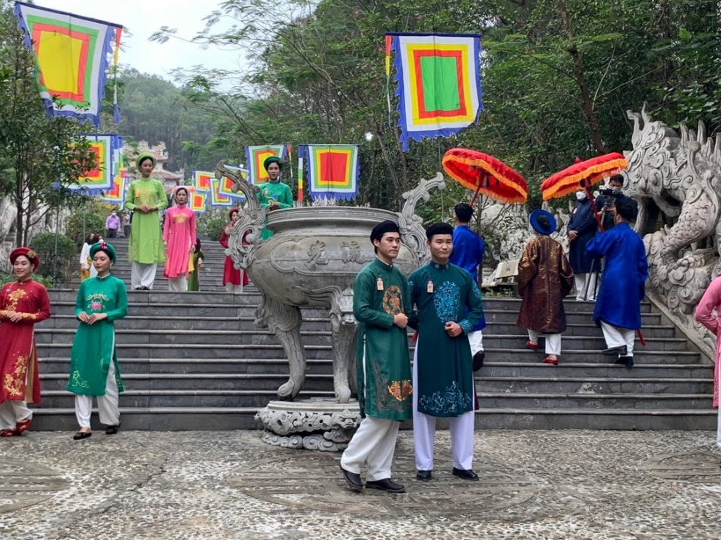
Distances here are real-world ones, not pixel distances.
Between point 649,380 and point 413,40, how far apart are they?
504cm

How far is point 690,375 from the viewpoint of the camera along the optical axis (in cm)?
822

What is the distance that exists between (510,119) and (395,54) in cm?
469

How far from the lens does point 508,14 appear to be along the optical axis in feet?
51.8

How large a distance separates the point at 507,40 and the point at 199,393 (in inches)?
339

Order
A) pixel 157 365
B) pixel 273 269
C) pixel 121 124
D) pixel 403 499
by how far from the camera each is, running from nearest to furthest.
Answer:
pixel 403 499 → pixel 273 269 → pixel 157 365 → pixel 121 124

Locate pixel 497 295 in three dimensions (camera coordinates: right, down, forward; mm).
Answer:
(1832, 344, 11786)

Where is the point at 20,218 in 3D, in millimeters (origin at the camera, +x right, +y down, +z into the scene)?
(-4395, -665, 11072)

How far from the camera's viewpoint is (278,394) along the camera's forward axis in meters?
6.34

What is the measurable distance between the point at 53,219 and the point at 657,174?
21741 millimetres

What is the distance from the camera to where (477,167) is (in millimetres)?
9245

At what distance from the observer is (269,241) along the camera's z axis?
5.94m

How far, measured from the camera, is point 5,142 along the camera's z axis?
37.1 feet

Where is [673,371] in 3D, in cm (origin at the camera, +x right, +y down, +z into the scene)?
(287, 93, 821)

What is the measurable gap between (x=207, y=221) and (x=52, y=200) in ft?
74.0

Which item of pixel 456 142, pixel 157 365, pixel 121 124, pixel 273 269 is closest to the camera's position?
pixel 273 269

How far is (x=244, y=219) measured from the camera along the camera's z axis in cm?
612

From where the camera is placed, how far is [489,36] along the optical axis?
15.5 m

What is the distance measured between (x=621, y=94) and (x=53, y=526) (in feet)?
35.4

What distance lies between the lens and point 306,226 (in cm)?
592

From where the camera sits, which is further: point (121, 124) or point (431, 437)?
point (121, 124)

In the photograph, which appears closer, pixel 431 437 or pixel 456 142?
pixel 431 437

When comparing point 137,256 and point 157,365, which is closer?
point 157,365
